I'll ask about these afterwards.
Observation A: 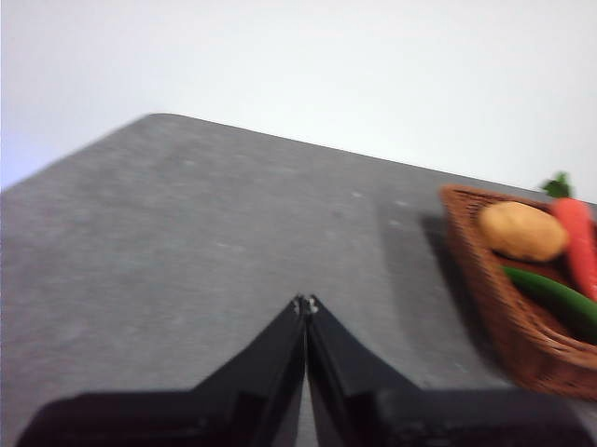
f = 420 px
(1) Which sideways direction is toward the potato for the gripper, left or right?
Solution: right
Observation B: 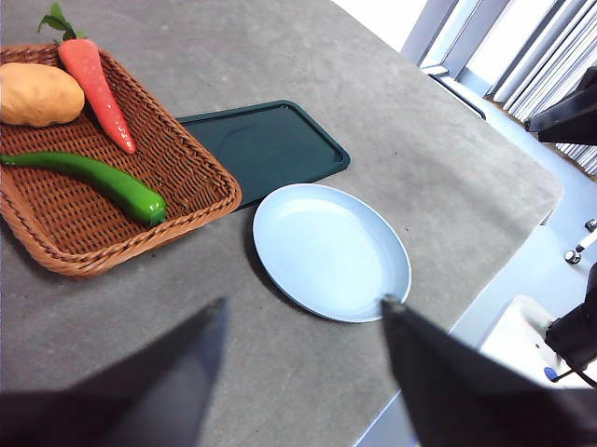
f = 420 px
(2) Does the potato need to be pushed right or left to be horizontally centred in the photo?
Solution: right
